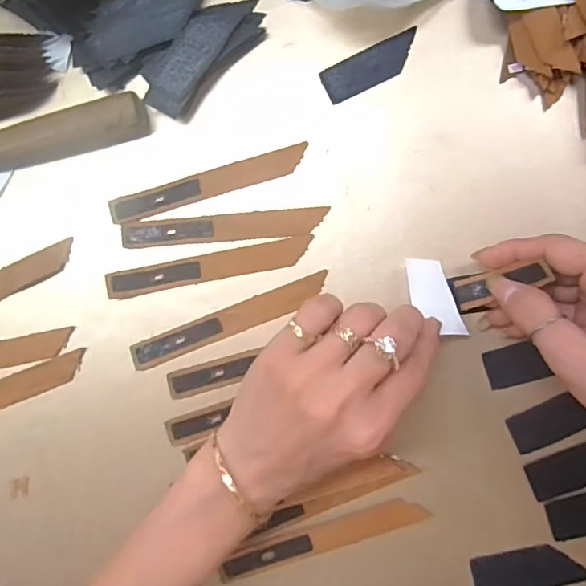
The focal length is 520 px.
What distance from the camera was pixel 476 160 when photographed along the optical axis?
304mm

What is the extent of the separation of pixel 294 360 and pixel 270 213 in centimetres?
11.0

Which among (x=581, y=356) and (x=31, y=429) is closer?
(x=581, y=356)

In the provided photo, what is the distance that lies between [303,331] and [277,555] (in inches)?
6.32

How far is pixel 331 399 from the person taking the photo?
9.00 inches

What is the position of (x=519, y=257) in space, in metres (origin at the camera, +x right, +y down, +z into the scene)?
(0.121, -0.019, 0.267)

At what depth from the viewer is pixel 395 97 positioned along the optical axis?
11.89 inches

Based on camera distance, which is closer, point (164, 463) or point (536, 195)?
point (536, 195)

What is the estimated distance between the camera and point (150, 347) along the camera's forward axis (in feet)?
1.073

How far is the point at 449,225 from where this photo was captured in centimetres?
30.8

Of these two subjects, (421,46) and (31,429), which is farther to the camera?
(31,429)

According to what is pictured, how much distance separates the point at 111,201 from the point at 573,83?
11.43 inches

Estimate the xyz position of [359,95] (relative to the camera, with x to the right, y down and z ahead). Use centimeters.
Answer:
(4.1, -12.1, 30.4)

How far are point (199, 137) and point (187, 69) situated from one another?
0.136ft

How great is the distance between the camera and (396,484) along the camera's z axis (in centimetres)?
31.8

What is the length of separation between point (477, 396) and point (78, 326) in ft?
0.810

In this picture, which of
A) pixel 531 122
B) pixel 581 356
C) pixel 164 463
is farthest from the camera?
pixel 164 463

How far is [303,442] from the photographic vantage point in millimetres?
240

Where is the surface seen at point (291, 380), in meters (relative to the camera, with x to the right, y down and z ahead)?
(0.000, 0.039, 0.240)

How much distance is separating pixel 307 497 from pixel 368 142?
8.49 inches

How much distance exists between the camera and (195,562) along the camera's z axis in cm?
27.1

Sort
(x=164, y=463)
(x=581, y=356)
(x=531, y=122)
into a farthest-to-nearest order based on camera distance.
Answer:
(x=164, y=463) > (x=531, y=122) > (x=581, y=356)

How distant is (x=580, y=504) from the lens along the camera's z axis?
30.2 cm
